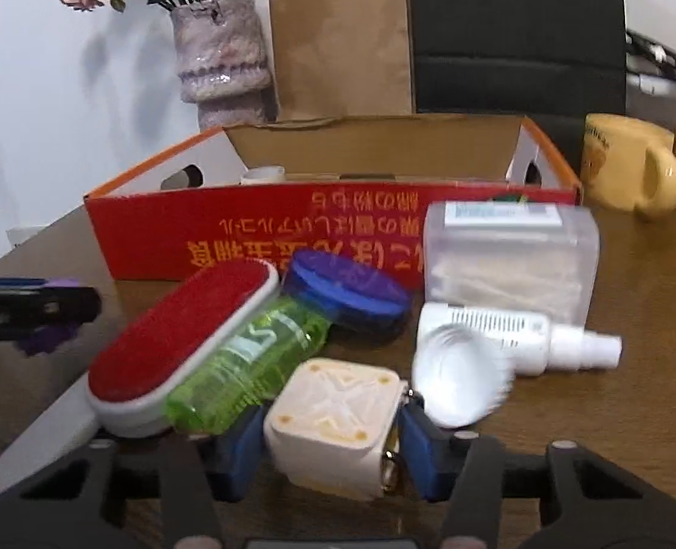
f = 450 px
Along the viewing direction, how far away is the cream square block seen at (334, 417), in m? 0.131
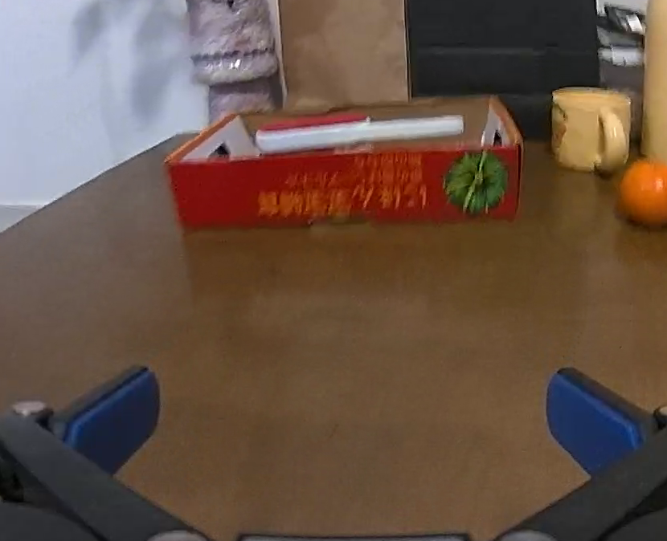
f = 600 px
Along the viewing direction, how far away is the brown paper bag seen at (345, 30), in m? 0.809
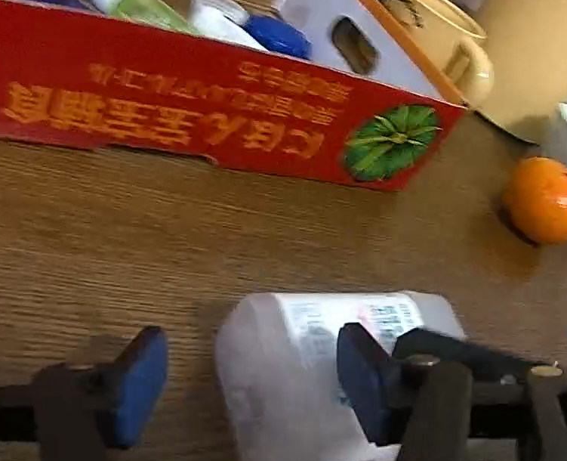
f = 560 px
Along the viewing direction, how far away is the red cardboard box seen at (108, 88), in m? 0.216
